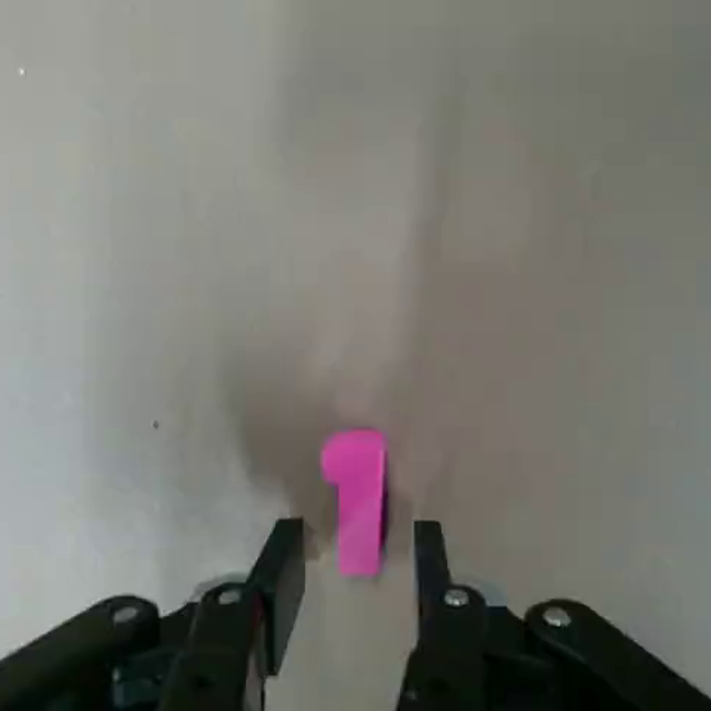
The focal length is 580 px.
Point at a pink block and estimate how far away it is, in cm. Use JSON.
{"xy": [353, 455], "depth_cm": 15.0}
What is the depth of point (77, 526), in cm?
16.5
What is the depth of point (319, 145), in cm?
14.2
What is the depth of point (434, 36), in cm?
13.6
